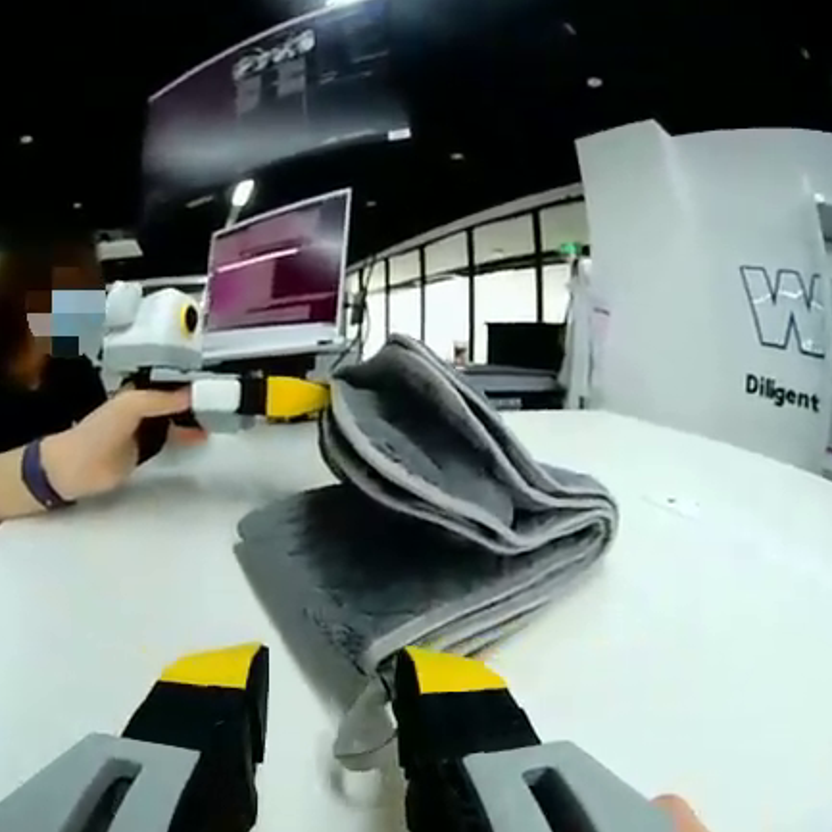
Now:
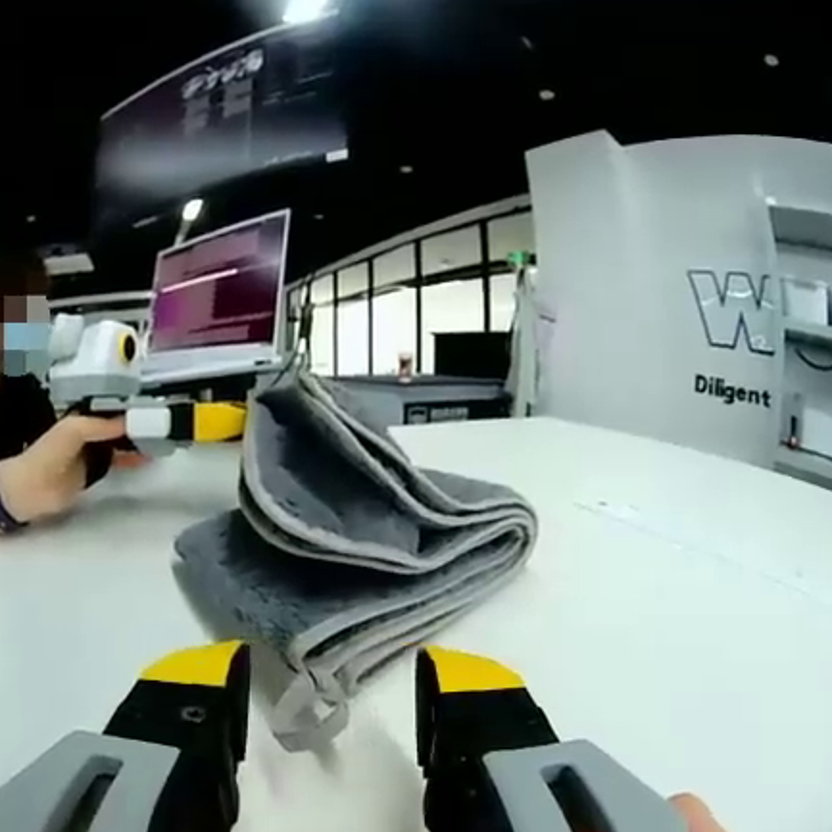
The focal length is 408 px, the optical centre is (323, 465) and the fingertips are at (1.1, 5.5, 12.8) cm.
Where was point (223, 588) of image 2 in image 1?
[291, 585]
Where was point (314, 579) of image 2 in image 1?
[394, 577]
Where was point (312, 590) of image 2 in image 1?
[392, 591]
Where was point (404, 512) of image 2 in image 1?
[502, 481]
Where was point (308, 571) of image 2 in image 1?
[390, 566]
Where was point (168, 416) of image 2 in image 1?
[237, 388]
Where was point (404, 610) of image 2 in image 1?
[485, 607]
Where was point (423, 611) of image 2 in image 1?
[503, 608]
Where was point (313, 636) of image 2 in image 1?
[391, 643]
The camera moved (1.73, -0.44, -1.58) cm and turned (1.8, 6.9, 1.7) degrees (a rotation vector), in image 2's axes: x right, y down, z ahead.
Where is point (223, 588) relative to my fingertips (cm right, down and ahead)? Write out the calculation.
In image 1: (291, 585)
Lens distortion: too large to triangulate
Depth by eye ≈ 18.7 cm
Right of the camera ≈ -4.8 cm
Down from the camera ≈ 6.0 cm
From the fingertips = (right, down, depth) − fingertips = (-4.8, 6.0, 18.7) − (1.1, 5.5, 12.8) = (-5.9, 0.5, 5.9) cm
Is that point where the fingertips would close? no
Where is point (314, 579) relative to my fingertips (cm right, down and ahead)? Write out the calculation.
In image 1: (394, 577)
Lens distortion: too large to triangulate
Depth by eye ≈ 18.6 cm
Right of the camera = (x − centre x) × depth / focal length = (314 − 323) × 18.6 / 408 = -0.4 cm
Down from the camera = (y − centre y) × depth / focal length = (579 − 465) × 18.6 / 408 = 5.2 cm
From the fingertips = (right, down, depth) − fingertips = (-0.4, 5.2, 18.6) − (1.1, 5.5, 12.8) = (-1.5, -0.3, 5.8) cm
Is that point where the fingertips would close? no
